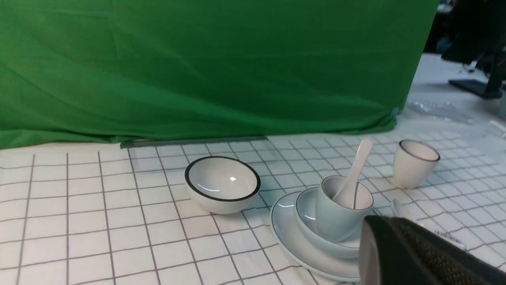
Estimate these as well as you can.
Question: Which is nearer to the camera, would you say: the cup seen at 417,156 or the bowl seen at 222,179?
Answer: The bowl sits closer.

